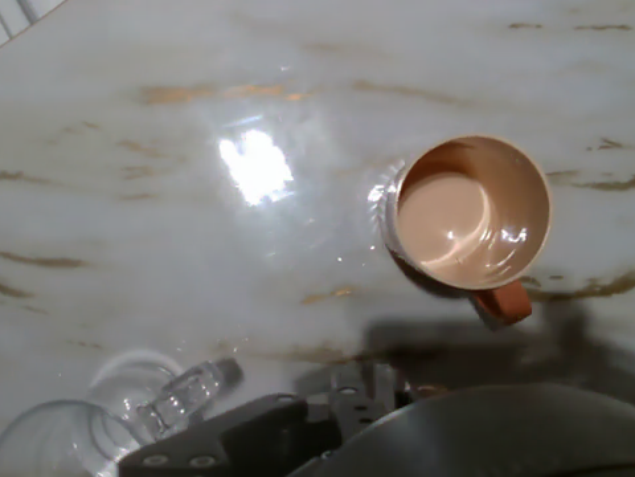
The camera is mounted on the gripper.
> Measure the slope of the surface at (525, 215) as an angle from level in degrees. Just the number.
89
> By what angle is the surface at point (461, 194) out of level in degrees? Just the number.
4
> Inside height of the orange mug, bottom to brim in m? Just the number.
0.094
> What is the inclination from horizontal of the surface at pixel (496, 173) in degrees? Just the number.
89
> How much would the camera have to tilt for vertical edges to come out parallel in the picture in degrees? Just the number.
90
